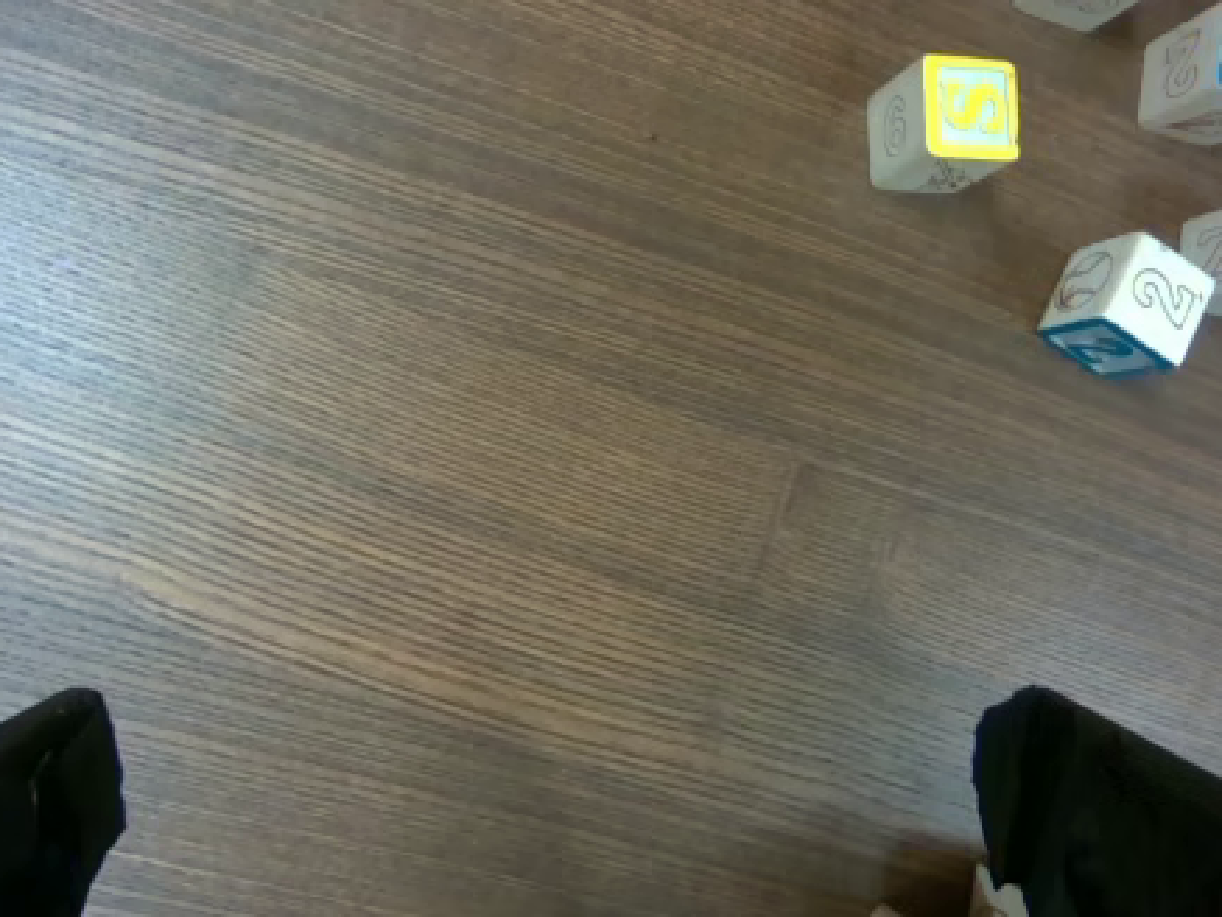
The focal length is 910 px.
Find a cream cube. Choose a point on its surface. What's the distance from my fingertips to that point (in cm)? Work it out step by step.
Where the fingertips would meet: pixel (556, 737), depth: about 9.5 cm
Cream cube: pixel (1131, 297), depth: about 26.0 cm
Ahead = object depth - fingertip depth = 26.0 - 9.5 = 16.5 cm
Right of the fingertips: about 16.4 cm
Down from the fingertips: about -6.8 cm
Straight-line distance = sqrt(ahead^2 + right^2 + down^2) = sqrt(16.5^2 + 16.4^2 + (-6.8)^2) = 24.2 cm
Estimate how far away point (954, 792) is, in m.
0.268
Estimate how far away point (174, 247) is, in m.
0.240
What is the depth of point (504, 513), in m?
0.250
